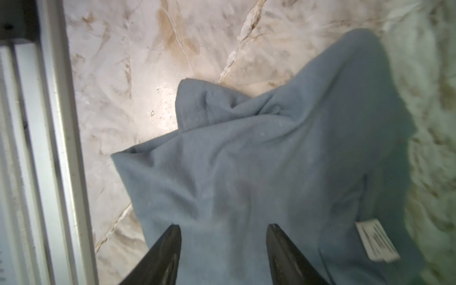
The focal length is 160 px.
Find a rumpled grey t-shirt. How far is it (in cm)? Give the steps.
Position in the image: (271, 160)
Endpoints: (142, 228), (407, 151)
Size in pixels = sqrt((407 - 142)**2 + (228 - 151)**2) = 276 px
Real size ~ 24.6 cm
Depth = focal length * real size / size in pixels = 160 * 24.6 / 276 = 14.3 cm
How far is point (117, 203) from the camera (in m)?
0.169
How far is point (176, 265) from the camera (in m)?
0.086
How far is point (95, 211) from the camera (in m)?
0.172
